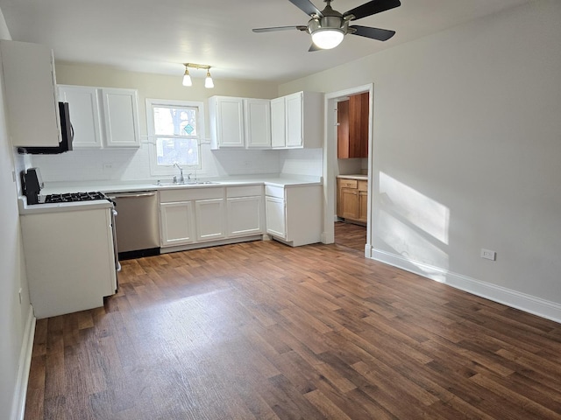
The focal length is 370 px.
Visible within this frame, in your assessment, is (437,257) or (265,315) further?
(437,257)

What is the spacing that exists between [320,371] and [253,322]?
31.8 inches

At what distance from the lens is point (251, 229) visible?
550cm

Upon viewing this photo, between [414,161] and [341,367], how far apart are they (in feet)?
8.05

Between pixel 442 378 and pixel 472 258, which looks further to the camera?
pixel 472 258

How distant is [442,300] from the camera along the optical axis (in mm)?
3283

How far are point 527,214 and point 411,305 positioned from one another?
1.20 meters

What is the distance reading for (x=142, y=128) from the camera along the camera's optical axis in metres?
5.23

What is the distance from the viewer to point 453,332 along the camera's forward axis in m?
2.68

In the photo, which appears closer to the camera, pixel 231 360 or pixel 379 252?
pixel 231 360

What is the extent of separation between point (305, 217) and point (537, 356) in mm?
3285

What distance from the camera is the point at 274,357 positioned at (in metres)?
2.40

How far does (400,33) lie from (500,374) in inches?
119

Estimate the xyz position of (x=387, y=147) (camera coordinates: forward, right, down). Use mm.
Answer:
(4230, 1234, -726)

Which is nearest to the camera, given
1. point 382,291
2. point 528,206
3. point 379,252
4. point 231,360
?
point 231,360

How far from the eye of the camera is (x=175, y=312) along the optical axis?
3.11 m

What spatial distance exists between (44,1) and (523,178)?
13.0 ft

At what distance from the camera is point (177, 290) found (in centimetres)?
364

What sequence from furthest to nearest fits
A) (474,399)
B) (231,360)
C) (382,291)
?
(382,291) → (231,360) → (474,399)

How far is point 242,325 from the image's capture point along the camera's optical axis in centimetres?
286

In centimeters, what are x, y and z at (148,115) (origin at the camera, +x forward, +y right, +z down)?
(525, -190, -135)

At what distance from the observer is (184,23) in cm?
315

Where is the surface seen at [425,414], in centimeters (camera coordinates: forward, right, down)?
(186, 74, 104)
